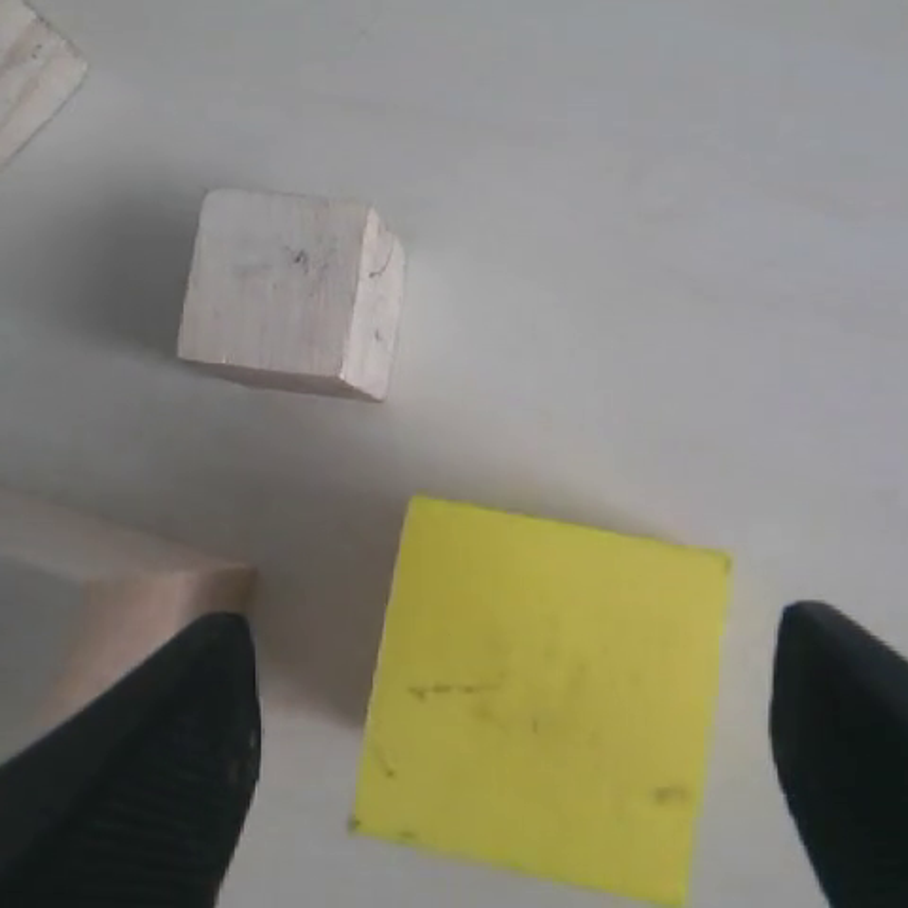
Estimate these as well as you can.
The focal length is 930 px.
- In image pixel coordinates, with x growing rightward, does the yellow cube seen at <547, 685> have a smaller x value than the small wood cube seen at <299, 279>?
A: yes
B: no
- B: no
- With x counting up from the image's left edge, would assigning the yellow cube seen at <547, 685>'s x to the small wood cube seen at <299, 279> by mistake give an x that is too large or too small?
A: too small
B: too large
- B: too large
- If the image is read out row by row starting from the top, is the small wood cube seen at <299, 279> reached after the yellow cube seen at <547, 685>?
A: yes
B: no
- B: no
